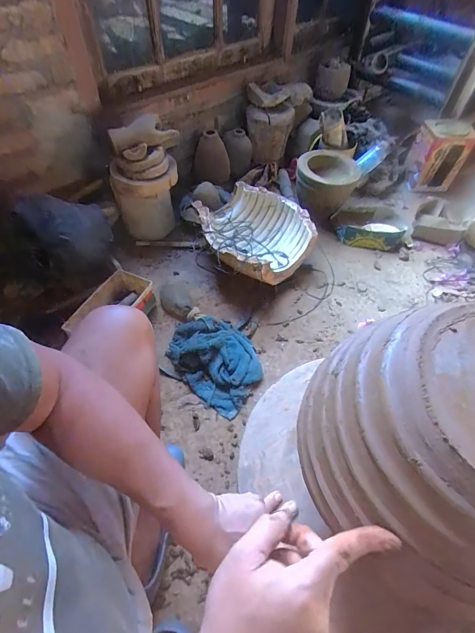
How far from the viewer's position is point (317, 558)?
10.39 inches

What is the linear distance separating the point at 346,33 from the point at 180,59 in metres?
0.745

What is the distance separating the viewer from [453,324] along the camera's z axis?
0.286 m

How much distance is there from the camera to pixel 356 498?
0.957 ft

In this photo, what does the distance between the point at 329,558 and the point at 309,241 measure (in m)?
0.861

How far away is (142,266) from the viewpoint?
3.509ft

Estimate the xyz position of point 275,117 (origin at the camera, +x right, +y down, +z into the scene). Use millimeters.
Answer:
(142, -737, 1254)

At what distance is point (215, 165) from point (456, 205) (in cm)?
91.1

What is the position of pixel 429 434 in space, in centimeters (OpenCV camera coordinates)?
(13.5, 8.3, 23.8)

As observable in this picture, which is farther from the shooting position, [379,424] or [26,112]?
[26,112]

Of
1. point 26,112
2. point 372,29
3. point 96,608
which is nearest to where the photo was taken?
point 96,608

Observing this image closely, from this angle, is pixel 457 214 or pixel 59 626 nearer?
pixel 59 626

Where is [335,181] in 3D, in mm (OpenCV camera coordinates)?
(321, -441, 1102)

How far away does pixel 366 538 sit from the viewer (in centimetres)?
26.7

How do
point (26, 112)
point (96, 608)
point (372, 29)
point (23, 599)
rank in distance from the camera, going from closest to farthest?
point (23, 599) → point (96, 608) → point (26, 112) → point (372, 29)

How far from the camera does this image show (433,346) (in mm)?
273

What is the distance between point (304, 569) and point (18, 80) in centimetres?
109.0

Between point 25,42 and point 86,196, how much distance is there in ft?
1.263

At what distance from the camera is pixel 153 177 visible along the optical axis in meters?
1.006

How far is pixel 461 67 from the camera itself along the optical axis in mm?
1175

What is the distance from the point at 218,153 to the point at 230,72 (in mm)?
308

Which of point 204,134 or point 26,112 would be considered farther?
point 204,134

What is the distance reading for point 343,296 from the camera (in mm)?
1063
